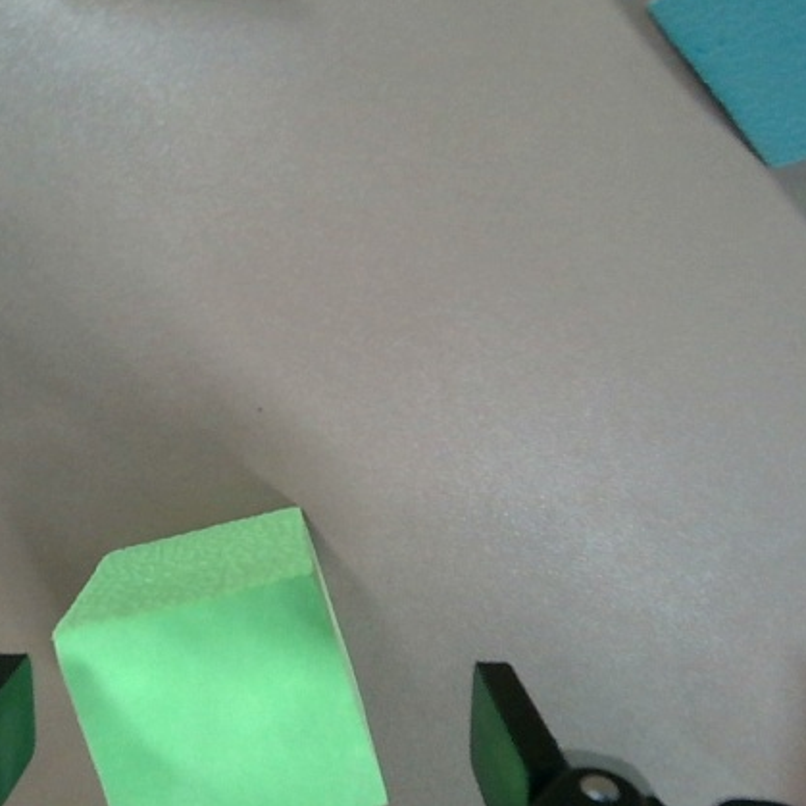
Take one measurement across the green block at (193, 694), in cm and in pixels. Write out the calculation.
Physical size: about 5.5 cm
Endpoints: (82, 725), (346, 653)
Size in pixels = sqrt((346 - 82)^2 + (725 - 653)^2) = 274 px
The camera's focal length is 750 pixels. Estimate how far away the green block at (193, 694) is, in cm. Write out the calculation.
Distance from the camera = focal length * physical size / size in pixels = 750 * 5.5 / 274 = 15.1 cm
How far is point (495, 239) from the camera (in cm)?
21.2
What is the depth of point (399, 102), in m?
0.206
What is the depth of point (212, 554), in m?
0.183
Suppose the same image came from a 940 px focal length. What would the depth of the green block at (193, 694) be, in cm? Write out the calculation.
Distance from the camera = focal length * physical size / size in pixels = 940 * 5.5 / 274 = 18.9 cm
